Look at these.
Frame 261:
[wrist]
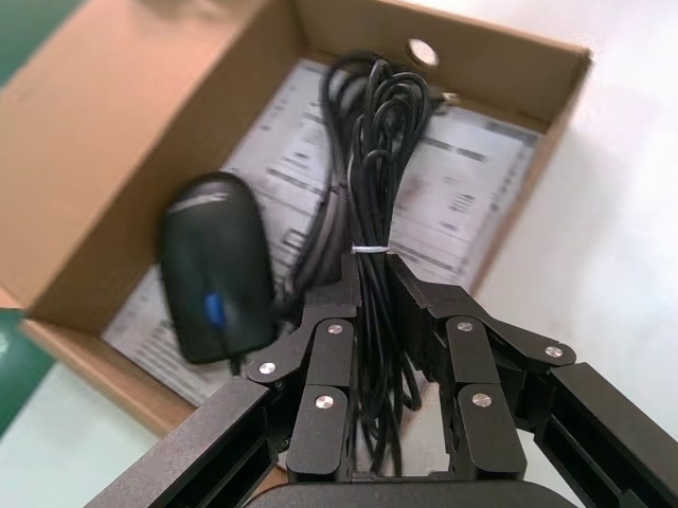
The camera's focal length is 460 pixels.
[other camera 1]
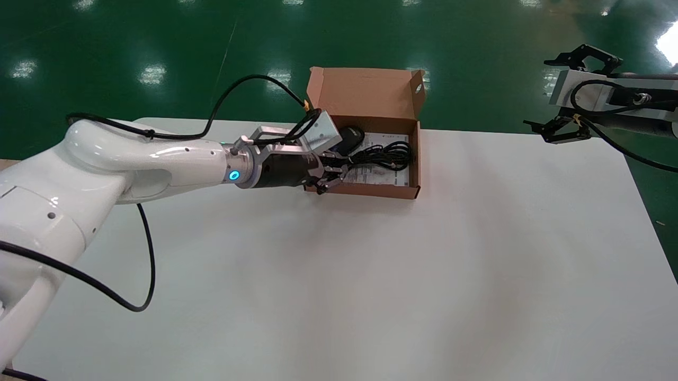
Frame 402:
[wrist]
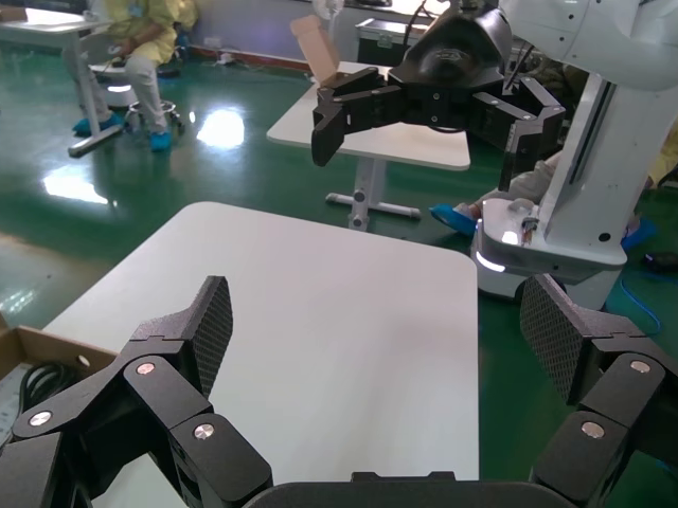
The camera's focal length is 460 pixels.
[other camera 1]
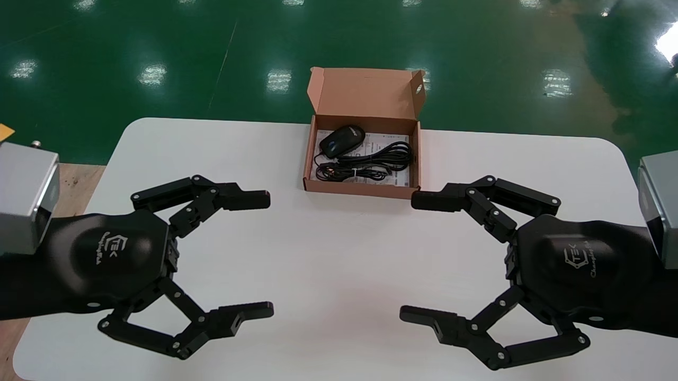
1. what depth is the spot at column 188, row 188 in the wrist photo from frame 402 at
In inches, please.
103.7
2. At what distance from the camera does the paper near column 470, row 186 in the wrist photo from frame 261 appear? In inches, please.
9.9
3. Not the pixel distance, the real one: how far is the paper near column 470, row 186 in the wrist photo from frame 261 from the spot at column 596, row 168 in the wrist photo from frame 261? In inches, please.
2.6
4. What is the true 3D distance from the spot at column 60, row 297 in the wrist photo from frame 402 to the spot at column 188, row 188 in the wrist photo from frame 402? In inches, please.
40.6
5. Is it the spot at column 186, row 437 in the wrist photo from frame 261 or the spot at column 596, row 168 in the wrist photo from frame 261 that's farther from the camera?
spot at column 596, row 168 in the wrist photo from frame 261
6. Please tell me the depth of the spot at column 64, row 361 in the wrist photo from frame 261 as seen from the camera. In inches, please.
8.1
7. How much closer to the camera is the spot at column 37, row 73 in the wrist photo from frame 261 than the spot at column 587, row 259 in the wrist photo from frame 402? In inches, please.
57.5
